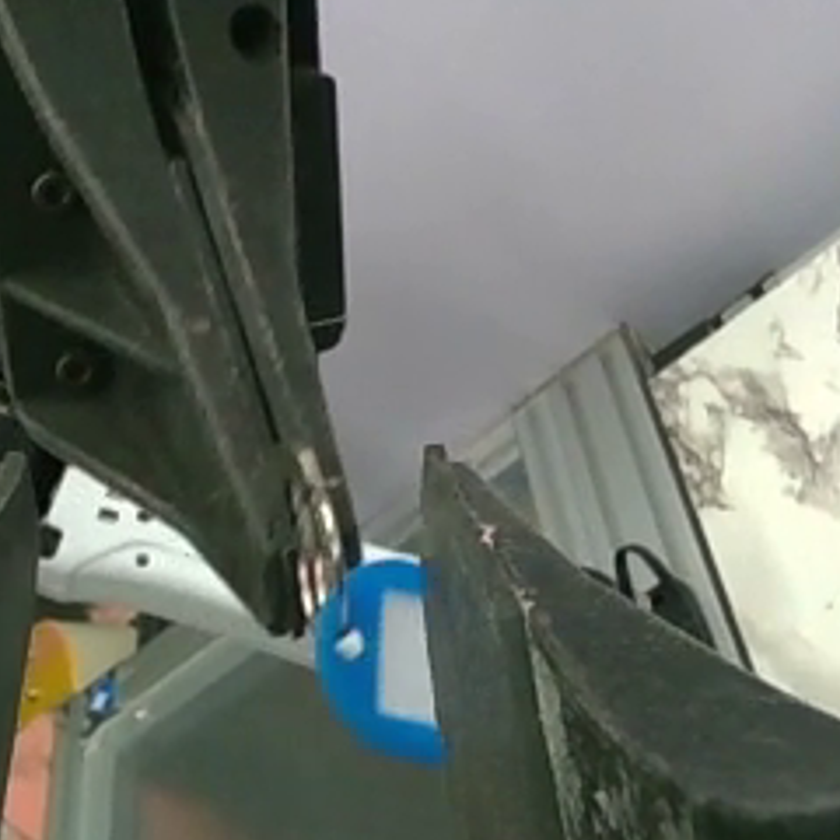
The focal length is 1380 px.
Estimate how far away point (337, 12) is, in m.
0.715
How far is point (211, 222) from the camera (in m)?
0.184
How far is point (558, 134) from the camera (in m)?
0.765
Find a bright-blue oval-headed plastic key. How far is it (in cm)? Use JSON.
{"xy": [369, 635], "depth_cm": 15.4}
